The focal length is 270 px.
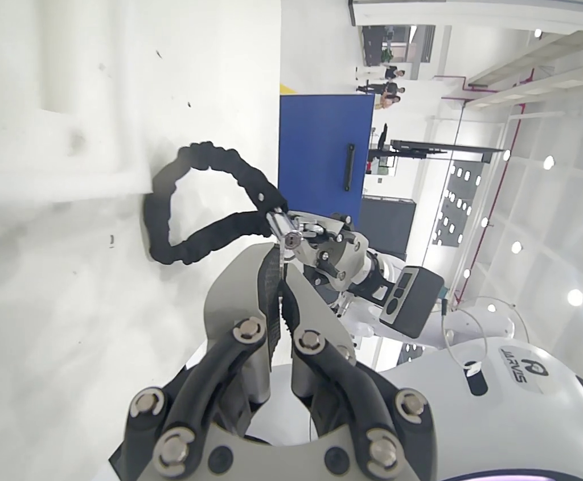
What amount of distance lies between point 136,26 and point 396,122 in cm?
691.6

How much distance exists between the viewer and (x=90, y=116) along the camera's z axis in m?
0.173

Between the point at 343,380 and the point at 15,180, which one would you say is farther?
the point at 15,180

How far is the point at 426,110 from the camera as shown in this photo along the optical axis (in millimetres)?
6097

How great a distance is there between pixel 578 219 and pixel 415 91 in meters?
3.902

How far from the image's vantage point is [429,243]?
6.307m

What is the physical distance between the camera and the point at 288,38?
244.4 cm

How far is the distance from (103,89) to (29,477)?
28.8 cm

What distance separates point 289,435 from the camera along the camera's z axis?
17.41 inches

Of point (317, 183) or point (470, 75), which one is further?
point (470, 75)

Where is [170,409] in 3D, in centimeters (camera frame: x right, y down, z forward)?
(-3.1, 4.3, 6.4)

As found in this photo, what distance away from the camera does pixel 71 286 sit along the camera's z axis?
0.200 meters

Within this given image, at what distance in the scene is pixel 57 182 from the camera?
0.151 metres

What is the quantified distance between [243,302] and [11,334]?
0.180 meters

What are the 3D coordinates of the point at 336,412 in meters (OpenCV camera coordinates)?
(0.013, 0.049, 0.073)

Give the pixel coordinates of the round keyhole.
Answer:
(292, 240)

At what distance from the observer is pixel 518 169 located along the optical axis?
212.48 inches
